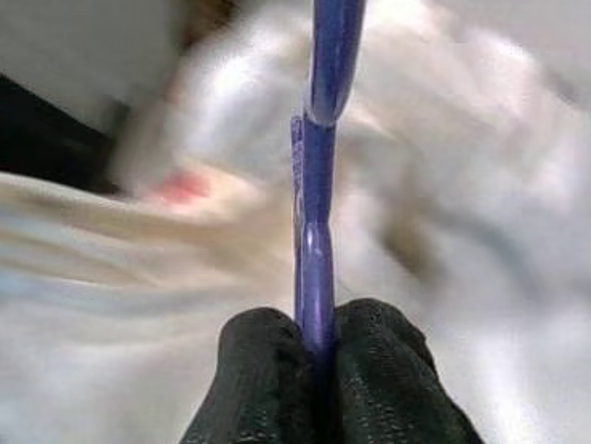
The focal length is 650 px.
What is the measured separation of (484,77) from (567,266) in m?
0.110

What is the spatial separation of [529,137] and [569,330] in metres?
0.084

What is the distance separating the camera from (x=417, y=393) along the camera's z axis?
6.9 cm

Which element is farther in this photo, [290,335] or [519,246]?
[519,246]

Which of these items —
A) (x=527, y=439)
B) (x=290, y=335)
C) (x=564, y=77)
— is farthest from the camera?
(x=564, y=77)

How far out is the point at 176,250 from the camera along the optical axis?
0.857ft

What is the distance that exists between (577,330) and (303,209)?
123mm

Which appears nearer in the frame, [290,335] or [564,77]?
[290,335]

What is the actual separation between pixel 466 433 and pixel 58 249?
0.673 feet

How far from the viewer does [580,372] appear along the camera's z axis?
0.583ft

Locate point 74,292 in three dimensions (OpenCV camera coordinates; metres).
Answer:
(-0.086, 0.027, 0.244)

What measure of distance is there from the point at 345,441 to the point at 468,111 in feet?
0.757

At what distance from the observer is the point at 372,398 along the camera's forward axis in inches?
2.71

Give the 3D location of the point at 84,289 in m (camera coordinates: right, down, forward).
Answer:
(-0.083, 0.026, 0.245)

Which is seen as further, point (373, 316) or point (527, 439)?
point (527, 439)

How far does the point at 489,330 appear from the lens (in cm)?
21.2

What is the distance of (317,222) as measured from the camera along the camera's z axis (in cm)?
9.8

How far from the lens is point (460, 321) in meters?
0.224

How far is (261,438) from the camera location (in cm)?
6.3

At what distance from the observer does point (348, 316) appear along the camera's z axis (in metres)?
0.089

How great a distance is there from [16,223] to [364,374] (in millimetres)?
196

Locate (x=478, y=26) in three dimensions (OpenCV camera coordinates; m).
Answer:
(0.084, -0.090, 0.309)

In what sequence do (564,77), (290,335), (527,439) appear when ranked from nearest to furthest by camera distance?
(290,335) → (527,439) → (564,77)
